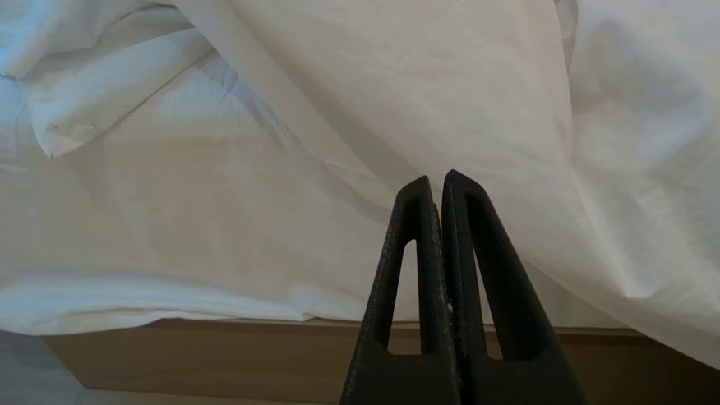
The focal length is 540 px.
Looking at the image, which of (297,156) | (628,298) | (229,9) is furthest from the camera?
(297,156)

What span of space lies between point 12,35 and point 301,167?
328mm

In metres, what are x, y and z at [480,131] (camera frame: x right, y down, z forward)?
(0.076, -0.045, 0.330)

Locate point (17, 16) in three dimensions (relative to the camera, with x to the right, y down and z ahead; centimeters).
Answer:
(-33.4, -18.2, 54.1)

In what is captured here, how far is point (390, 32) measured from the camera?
1.122 ft

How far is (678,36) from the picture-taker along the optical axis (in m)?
0.34

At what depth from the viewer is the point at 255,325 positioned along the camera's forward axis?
0.66 meters

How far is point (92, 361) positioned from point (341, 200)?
23.72 inches

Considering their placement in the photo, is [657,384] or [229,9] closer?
[229,9]

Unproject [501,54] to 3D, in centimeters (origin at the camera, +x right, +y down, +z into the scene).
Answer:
(9.2, -9.6, 34.1)

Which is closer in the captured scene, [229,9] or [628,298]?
[628,298]

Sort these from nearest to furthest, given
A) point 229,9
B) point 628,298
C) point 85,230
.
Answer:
point 628,298, point 229,9, point 85,230

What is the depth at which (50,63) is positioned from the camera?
0.50 meters

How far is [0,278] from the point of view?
66.4 cm

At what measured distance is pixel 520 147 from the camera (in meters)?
0.33

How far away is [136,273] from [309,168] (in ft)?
0.88

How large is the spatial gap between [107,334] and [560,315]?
62.4cm

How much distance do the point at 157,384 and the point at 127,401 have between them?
0.08m

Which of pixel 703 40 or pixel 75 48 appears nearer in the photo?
pixel 703 40

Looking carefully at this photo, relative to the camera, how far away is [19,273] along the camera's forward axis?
25.60 inches

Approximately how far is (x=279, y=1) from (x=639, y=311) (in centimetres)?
30.8

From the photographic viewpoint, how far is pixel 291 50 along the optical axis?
0.36 meters

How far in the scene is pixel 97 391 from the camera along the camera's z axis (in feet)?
3.01
